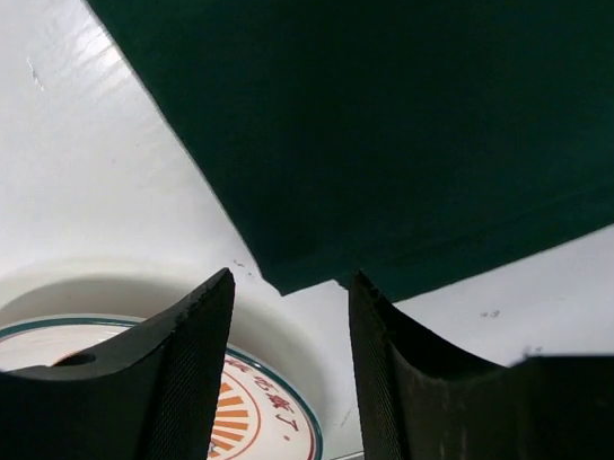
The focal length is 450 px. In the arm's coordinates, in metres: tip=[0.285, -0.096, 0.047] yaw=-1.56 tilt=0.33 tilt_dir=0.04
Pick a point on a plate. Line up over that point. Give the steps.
Plate: pixel (266, 444)
Spot straight below the gripper: (291, 227)
Error right in the picture ≈ -0.018 m
Error up in the picture ≈ -0.173 m
Picture right, in the arm's axes = (cos(yaw), sin(yaw)) = (cos(-1.56), sin(-1.56)) = (0.011, -1.000)
Picture up, in the arm's axes = (-sin(yaw), cos(yaw)) = (1.000, 0.011)
Move = error right × picture right + error up × picture up = -0.018 × (0.011, -1.000) + (-0.173) × (1.000, 0.011) = (-0.173, 0.016) m
Target = tip + move = (0.285, -0.096) + (-0.173, 0.016) = (0.112, -0.080) m
Distance to move = √((-0.173)² + 0.016²) = 0.174 m
Lined up already (within 0.02 m)? 0.174 ≥ 0.02, so no
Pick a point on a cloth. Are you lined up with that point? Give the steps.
Cloth: pixel (417, 120)
Spot straight below the gripper: (291, 227)
Error right in the picture ≈ 0.043 m
Error up in the picture ≈ 0.045 m
Picture right, in the arm's axes = (cos(yaw), sin(yaw)) = (cos(-1.56), sin(-1.56)) = (0.011, -1.000)
Picture up, in the arm's axes = (-sin(yaw), cos(yaw)) = (1.000, 0.011)
Move = error right × picture right + error up × picture up = 0.043 × (0.011, -1.000) + 0.045 × (1.000, 0.011) = (0.045, -0.043) m
Target = tip + move = (0.285, -0.096) + (0.045, -0.043) = (0.330, -0.139) m
Distance to move = √(0.045² + (-0.043)²) = 0.062 m
Lined up (within 0.02 m)? 0.062 ≥ 0.02, so no
